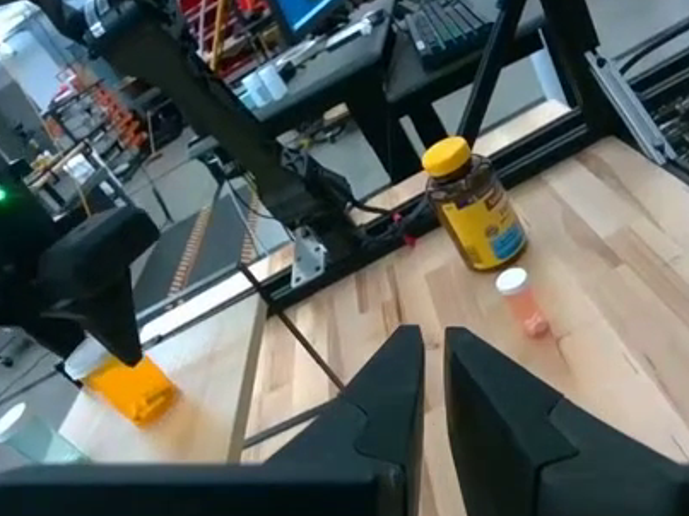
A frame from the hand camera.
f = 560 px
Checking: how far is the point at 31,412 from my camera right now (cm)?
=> 38.8
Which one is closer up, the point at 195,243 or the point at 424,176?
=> point at 424,176
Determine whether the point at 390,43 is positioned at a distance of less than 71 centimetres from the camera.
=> no
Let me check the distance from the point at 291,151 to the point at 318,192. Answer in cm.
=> 5.7
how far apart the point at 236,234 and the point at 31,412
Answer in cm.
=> 305.7
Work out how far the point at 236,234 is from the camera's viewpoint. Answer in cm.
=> 340.4
